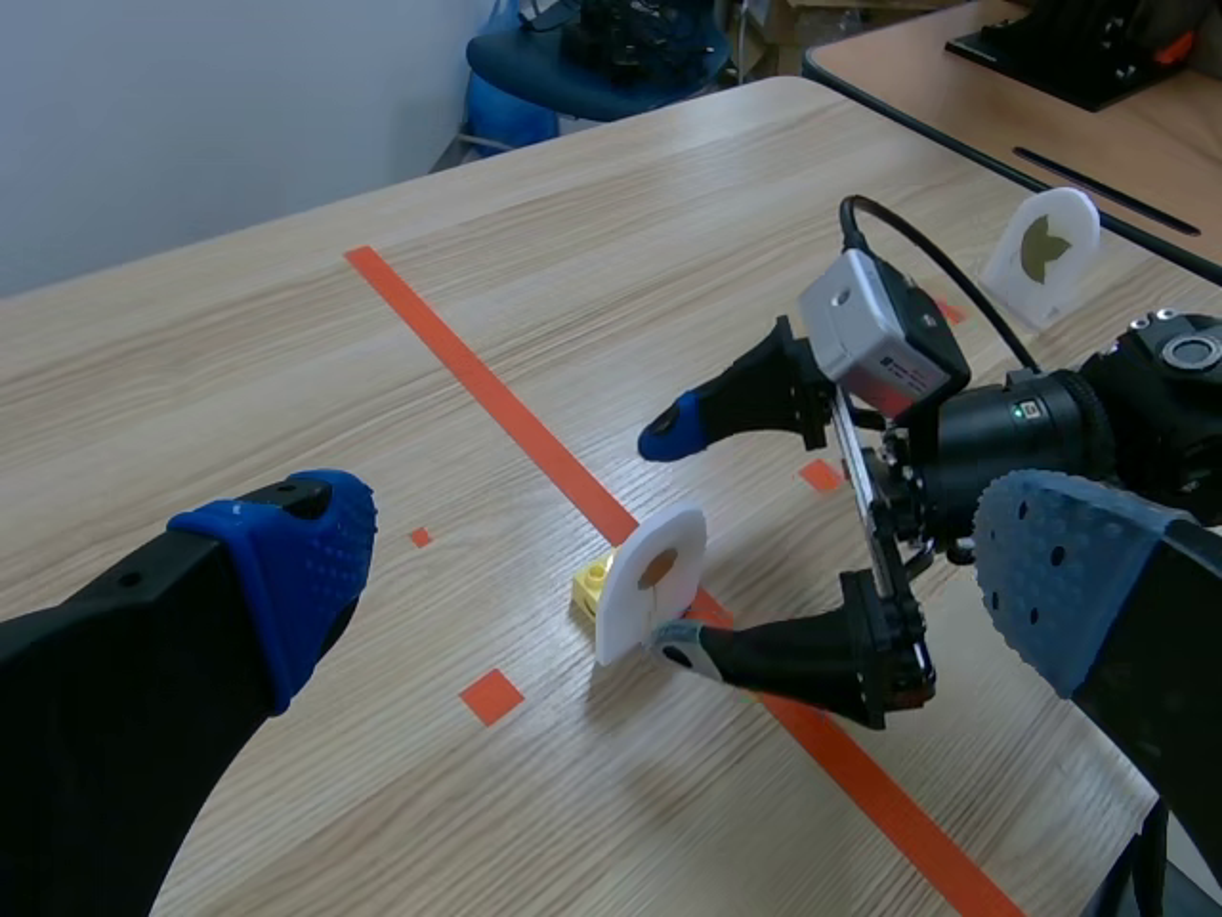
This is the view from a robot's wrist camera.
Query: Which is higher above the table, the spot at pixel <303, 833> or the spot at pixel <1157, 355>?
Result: the spot at pixel <1157, 355>
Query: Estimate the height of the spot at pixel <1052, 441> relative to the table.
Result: 5.4 in
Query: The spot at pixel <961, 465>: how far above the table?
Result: 5.0 in
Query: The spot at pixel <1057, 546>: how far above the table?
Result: 9.2 in
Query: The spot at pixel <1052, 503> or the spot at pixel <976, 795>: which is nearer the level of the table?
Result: the spot at pixel <976, 795>
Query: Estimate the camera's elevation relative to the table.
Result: 12.1 in
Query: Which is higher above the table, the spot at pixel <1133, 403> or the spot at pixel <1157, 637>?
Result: the spot at pixel <1157, 637>
